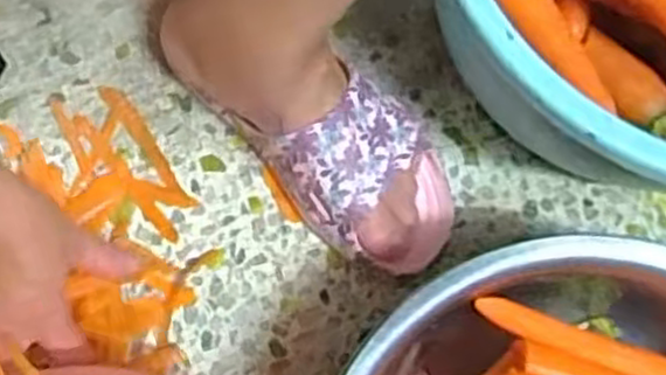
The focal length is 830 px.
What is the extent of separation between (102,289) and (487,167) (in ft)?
0.963

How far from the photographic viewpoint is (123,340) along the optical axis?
1.792 feet

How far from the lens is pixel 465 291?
51.3cm

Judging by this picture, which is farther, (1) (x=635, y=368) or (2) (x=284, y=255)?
(2) (x=284, y=255)

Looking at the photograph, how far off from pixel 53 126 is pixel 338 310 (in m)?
0.244

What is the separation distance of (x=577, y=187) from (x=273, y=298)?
0.784 feet

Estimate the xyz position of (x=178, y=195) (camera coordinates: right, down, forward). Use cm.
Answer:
(-11.3, 0.6, 58.8)

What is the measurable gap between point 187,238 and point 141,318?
6.5cm

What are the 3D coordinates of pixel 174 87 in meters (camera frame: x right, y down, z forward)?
(-0.119, -0.075, 0.610)

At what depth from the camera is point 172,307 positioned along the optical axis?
0.560m

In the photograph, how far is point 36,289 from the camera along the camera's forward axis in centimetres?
46.6

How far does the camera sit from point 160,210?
581 mm

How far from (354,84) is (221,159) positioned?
11.3cm

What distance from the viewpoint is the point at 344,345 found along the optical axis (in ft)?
1.895

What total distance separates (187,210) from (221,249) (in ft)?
0.121

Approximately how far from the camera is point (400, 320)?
484mm

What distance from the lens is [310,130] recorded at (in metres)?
0.536

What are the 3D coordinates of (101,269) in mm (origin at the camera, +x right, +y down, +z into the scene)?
(-148, 52, 510)

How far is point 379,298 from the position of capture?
58.8 cm
